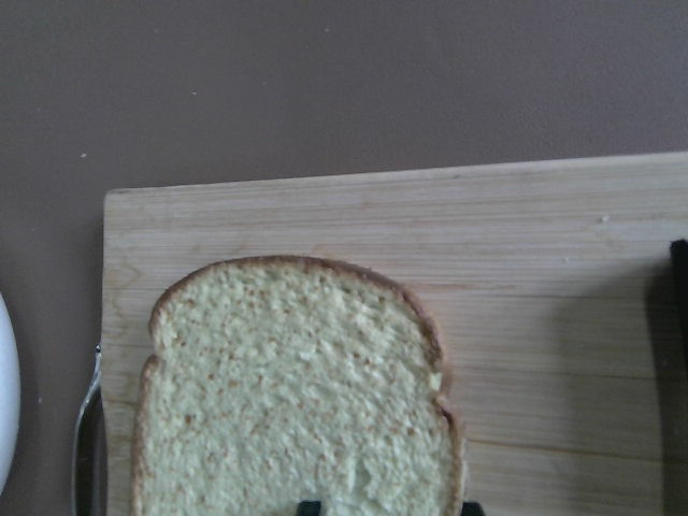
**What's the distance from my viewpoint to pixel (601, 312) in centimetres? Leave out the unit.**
14.7

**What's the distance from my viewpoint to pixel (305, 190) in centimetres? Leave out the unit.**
17.9

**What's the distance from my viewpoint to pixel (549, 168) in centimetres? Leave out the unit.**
15.4

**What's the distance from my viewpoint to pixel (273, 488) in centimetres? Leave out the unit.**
15.7

